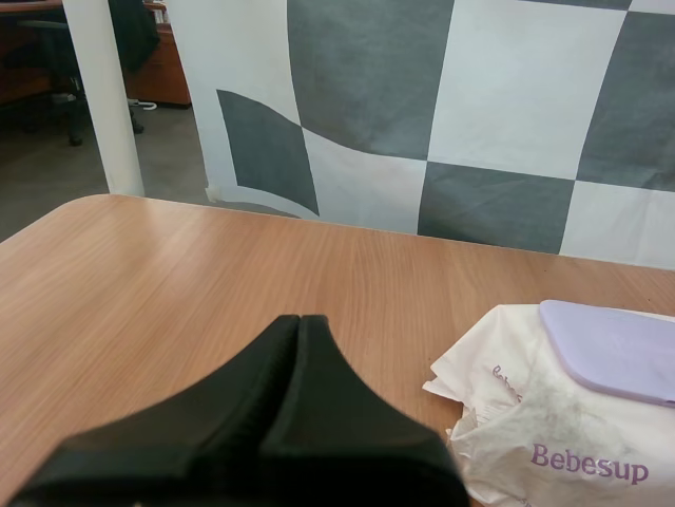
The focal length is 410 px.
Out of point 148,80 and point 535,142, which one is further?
point 148,80

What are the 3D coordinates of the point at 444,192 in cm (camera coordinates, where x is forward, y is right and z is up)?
(43.8, 10.6, 6.3)

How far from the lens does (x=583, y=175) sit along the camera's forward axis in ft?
1.38

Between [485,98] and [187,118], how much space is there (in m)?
3.06

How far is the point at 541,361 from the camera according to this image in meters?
0.22

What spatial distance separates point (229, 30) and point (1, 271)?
30.1cm

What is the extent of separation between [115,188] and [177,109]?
3.13 metres

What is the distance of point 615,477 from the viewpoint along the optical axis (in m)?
0.17

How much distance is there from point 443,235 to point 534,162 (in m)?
0.12

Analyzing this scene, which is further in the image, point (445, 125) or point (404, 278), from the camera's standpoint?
point (445, 125)

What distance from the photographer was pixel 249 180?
0.50 meters

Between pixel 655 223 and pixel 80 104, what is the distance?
329.7 centimetres

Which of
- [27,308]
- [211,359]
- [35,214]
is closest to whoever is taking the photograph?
[211,359]

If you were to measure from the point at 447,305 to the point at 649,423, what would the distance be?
0.584 ft

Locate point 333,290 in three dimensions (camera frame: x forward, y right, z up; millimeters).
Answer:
(355, -10, -34)

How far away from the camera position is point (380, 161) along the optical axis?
1.430 ft

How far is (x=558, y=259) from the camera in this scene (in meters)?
0.43

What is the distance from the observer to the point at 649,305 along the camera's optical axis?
0.37 meters

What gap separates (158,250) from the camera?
38.2 cm

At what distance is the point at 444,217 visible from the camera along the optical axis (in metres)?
0.45

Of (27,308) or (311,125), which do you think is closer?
(27,308)

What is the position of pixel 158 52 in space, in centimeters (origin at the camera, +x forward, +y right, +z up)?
(282.1, -129.3, 138.6)

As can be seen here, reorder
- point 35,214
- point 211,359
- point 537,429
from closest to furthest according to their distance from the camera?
1. point 537,429
2. point 211,359
3. point 35,214
